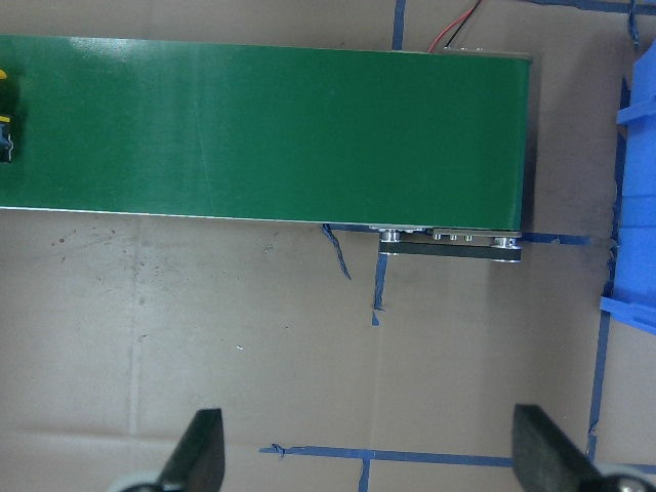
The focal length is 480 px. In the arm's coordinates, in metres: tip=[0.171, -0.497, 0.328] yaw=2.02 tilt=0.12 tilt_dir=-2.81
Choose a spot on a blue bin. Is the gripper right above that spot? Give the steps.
Blue bin: at (631, 304)
Going straight down, the gripper lands at: (338, 305)
Gap right in the image ≈ 0.273 m
Gap up in the image ≈ 0.000 m
Image right, in the arm's axes = (cos(yaw), sin(yaw)) = (cos(2.02), sin(2.02)) = (-0.434, 0.901)
Image up, in the arm's axes = (-sin(yaw), cos(yaw)) = (-0.901, -0.434)
Move = gap right × image right + gap up × image up = 0.273 × (-0.434, 0.901) + 0.000 × (-0.901, -0.434) = (-0.118, 0.246) m
Target = tip + move = (0.171, -0.497) + (-0.118, 0.246) = (0.053, -0.251) m
Length of the move = √((-0.118)² + 0.246²) = 0.273 m
Lined up (within 0.02 m)? 0.273 ≥ 0.02, so no
